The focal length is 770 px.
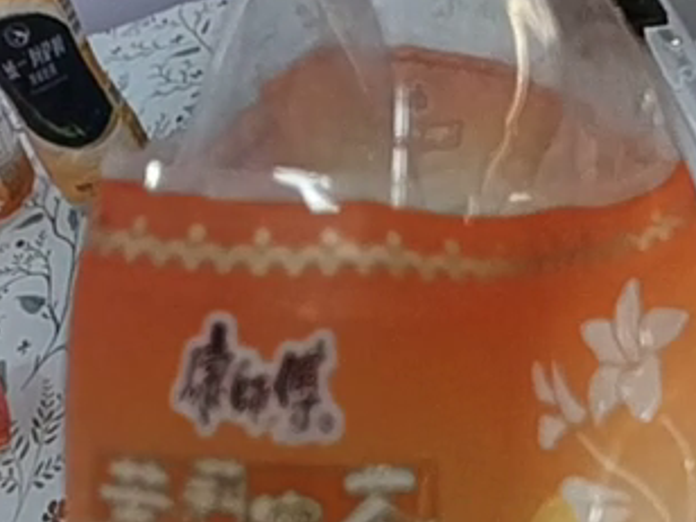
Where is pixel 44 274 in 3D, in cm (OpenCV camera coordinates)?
(-20.5, 0.7, 49.2)

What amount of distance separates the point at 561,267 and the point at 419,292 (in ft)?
0.037

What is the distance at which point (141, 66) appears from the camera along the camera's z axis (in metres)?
0.663

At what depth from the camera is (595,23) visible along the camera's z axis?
48.6 centimetres

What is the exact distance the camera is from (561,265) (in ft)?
0.169

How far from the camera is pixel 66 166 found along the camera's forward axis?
0.474m

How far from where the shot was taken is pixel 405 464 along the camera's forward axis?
1.71 inches

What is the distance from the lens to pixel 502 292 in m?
0.049

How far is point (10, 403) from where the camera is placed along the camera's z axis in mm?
416

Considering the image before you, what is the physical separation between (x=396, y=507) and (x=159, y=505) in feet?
0.046

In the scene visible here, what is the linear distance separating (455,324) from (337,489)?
0.040 feet

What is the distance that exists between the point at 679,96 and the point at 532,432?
1.410 feet

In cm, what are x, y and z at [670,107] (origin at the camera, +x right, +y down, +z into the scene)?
(19.1, -9.3, 42.7)

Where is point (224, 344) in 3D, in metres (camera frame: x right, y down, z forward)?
(-0.007, 0.005, 0.045)

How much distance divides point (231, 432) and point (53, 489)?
0.367 metres

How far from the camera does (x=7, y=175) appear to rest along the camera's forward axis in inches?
21.29

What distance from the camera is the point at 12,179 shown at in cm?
54.6
